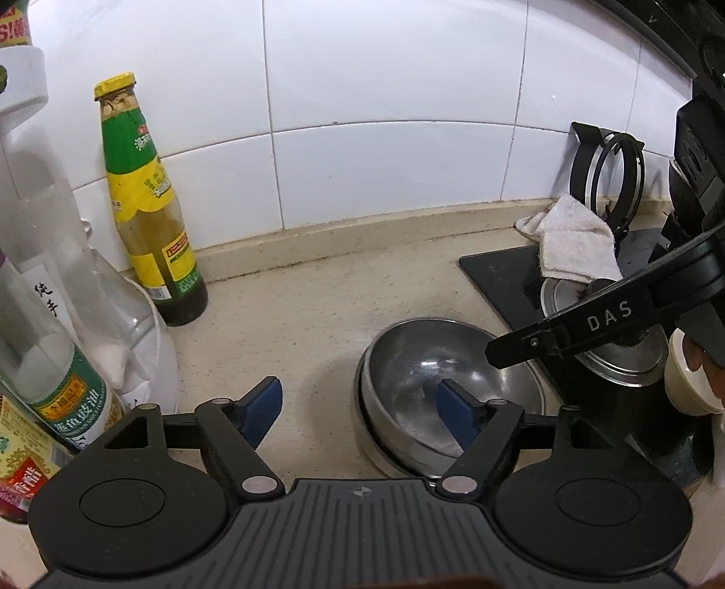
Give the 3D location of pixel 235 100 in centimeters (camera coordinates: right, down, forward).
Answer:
(-12.6, -20.6, 27.6)

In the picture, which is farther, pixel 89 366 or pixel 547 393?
pixel 547 393

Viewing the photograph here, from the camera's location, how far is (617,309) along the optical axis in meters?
0.102

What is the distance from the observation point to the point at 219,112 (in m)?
0.279

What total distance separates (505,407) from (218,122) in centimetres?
34.6

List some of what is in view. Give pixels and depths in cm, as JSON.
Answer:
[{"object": "white cloth", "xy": [575, 244], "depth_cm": 41.6}, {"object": "green-and-yellow sauce bottle", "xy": [149, 217], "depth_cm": 24.8}]

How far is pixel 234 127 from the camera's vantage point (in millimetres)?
296

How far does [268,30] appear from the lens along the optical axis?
0.236 m

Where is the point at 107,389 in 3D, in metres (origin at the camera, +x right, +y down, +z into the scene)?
(-0.188, 0.061, 0.192)

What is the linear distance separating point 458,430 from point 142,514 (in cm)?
10.8

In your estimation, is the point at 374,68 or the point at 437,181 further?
the point at 437,181

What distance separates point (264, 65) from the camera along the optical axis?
262 mm

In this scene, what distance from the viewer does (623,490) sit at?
0.046m

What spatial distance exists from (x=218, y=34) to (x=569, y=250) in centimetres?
50.2

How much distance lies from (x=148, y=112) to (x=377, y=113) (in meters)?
0.248

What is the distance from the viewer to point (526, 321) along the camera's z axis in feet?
1.108

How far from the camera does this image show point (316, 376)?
297 millimetres

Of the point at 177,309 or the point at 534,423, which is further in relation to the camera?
the point at 177,309
